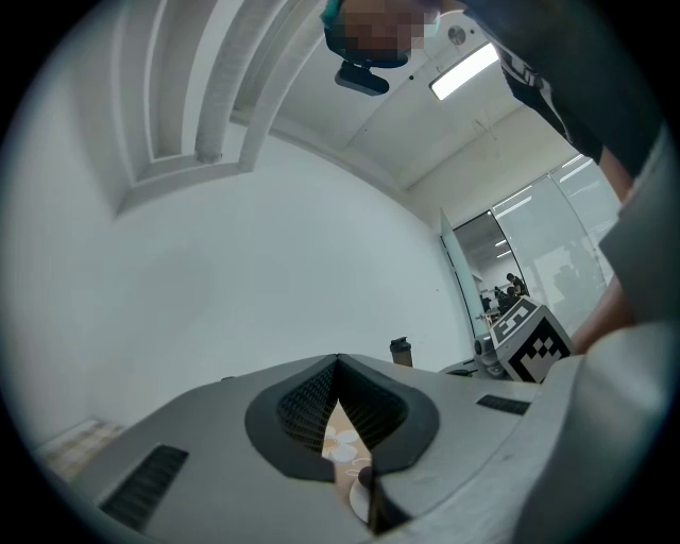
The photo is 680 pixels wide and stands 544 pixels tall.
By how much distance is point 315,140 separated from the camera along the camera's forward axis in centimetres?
142.8

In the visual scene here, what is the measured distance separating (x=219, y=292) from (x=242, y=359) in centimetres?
23.4

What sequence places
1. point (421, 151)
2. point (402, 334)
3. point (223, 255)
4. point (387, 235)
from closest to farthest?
1. point (223, 255)
2. point (402, 334)
3. point (387, 235)
4. point (421, 151)

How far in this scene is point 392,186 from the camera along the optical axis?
2.264m

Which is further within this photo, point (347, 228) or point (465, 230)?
point (465, 230)

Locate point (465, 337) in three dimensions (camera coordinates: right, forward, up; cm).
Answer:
(147.0, 151.4, -75.7)

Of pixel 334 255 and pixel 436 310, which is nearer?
pixel 334 255

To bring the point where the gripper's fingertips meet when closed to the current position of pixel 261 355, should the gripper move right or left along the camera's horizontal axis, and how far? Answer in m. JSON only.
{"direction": "left", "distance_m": 0.271}

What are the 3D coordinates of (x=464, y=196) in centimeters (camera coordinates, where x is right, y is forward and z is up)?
(195.1, 199.2, 120.0)

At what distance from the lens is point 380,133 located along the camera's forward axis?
173.3 centimetres

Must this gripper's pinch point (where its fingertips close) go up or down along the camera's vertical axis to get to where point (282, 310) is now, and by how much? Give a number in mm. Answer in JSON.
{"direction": "down", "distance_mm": 91}

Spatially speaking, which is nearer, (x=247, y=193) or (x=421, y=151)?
(x=247, y=193)

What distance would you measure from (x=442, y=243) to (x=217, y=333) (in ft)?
9.116

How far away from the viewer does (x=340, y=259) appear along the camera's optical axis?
86.4 cm

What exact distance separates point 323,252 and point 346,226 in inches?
12.30

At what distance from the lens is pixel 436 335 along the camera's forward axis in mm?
1166

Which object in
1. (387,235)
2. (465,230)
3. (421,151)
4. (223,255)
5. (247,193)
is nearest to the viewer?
(223,255)

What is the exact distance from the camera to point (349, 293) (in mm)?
807

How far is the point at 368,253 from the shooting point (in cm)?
104.3

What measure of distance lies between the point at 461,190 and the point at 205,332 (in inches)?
125.96

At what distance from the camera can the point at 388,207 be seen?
157.4 cm

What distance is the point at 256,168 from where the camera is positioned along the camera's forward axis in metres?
0.755

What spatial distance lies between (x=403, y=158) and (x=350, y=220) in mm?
1982

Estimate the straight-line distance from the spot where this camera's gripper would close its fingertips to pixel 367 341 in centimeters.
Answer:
72.2

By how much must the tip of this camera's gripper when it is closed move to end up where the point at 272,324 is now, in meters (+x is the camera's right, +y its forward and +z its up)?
(-0.250, 0.428, -0.134)

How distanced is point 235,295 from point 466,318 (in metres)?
2.380

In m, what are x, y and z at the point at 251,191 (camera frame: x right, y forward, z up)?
(-0.431, 0.676, 0.395)
